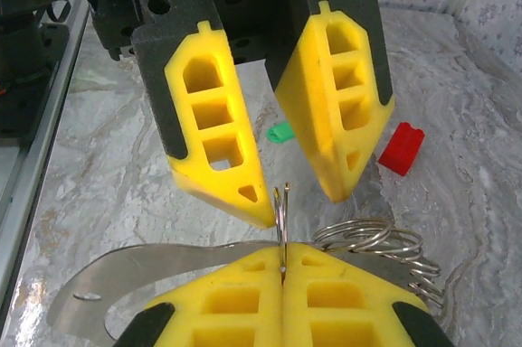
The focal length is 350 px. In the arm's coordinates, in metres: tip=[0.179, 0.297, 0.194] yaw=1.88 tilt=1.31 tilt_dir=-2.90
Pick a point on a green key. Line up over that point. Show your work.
Green key: pixel (279, 131)
Spot straight below the gripper: below the picture
Offset right in the picture ≈ 0.039 m
Offset up in the picture ≈ 0.243 m
Picture right, in the arm's axes = (cos(yaw), sin(yaw)) = (cos(1.88), sin(1.88)) = (-0.304, 0.953)
Picture up, in the arm's axes = (-sin(yaw), cos(yaw)) = (-0.953, -0.304)
Move = offset right · picture right + offset up · picture up = 0.039 · (-0.304, 0.953) + 0.243 · (-0.953, -0.304) = (-0.243, -0.037) m
Target = tip + move = (0.179, 0.297) + (-0.243, -0.037) = (-0.064, 0.260) m
Length of the move = √((-0.243)² + (-0.037)²) = 0.246 m
Lined up already (within 0.02 m)? 0.246 ≥ 0.02, so no
